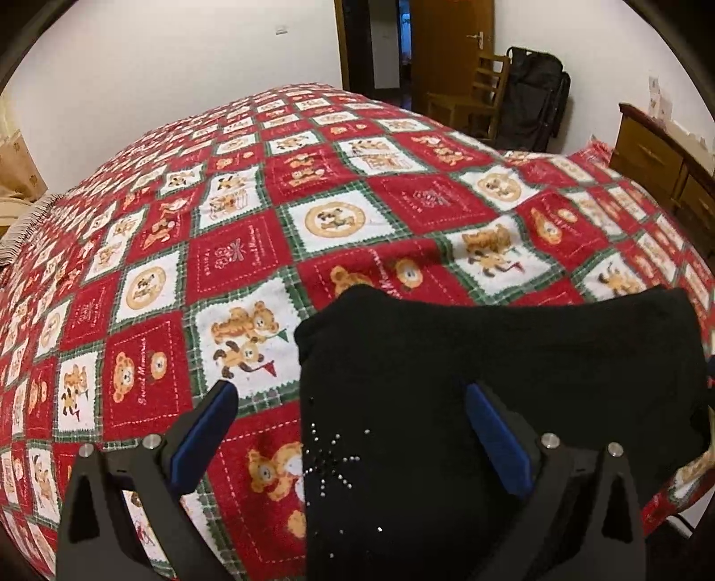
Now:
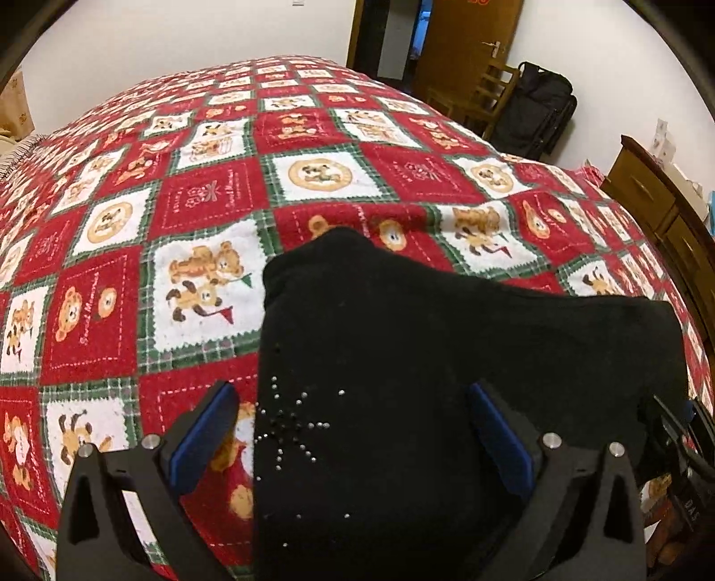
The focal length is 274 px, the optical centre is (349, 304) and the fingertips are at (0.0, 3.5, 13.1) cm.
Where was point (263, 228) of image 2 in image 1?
[290, 284]
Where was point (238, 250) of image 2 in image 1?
[271, 309]
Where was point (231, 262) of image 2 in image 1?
[266, 320]
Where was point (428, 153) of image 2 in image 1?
[434, 174]
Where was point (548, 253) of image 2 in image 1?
[561, 259]
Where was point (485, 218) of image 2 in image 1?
[494, 237]
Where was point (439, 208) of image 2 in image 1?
[449, 237]
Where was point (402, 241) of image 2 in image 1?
[418, 276]
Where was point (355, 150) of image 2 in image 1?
[364, 187]
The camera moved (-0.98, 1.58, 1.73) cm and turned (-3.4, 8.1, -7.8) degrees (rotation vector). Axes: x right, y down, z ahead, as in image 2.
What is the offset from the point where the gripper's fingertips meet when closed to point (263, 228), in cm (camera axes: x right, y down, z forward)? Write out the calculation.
Match in image 1: (290, 284)
Lens distortion: too large to triangulate
Depth ~ 15.8 cm
Right of the camera ~ -5.3 cm
Down from the camera ~ -4.7 cm
Offset = (right, down, depth) - fingertips = (-5.3, -4.7, 15.8) - (0.0, 3.5, 13.1) = (-5.3, -8.2, 2.7) cm
Is that point where the fingertips would close? no
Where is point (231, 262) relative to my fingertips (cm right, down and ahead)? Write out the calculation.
Match in image 1: (266, 320)
Lens distortion: too large to triangulate
Depth ~ 14.9 cm
Right of the camera ~ -6.9 cm
Down from the camera ~ -2.5 cm
Offset = (right, down, depth) - fingertips = (-6.9, -2.5, 14.9) - (0.0, 3.5, 13.1) = (-6.9, -6.0, 1.8) cm
Is that point where the fingertips would close? no
